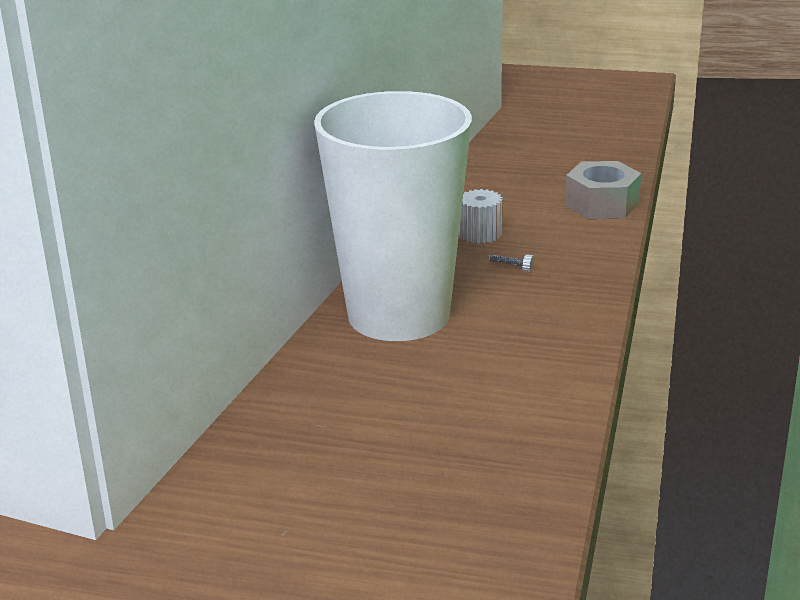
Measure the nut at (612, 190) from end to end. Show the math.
True size ≈ 4.3 cm
Edges: (566, 190), (639, 190)
Size in the image = 639 - 566 = 73 px
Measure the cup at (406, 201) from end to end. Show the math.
True size ≈ 12.3 cm
Edges: (388, 92), (430, 334)
Size in the image = sqrt((430 - 388)^2 + (334 - 92)^2) = 246 px
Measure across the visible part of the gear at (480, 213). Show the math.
True size ≈ 3.1 cm
Edges: (480, 189), (480, 242)
Size in the image = 242 - 189 = 53 px
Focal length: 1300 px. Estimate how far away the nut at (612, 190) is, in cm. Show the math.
Depth = focal length * true size / size in the image = 1300 * 4.3 / 73 = 76.6 cm
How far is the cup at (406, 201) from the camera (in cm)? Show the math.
Depth = focal length * true size / size in the image = 1300 * 12.3 / 246 = 65.0 cm
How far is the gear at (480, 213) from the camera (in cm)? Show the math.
Depth = focal length * true size / size in the image = 1300 * 3.1 / 53 = 76.0 cm
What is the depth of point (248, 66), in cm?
56.9
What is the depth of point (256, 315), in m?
0.617
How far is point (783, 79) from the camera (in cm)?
344.3
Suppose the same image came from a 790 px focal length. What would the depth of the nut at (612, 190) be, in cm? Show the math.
Depth = focal length * true size / size in the image = 790 * 4.3 / 73 = 46.5 cm
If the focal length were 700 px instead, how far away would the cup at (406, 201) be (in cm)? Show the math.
Depth = focal length * true size / size in the image = 700 * 12.3 / 246 = 35.0 cm
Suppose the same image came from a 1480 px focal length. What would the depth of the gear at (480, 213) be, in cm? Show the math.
Depth = focal length * true size / size in the image = 1480 * 3.1 / 53 = 86.6 cm
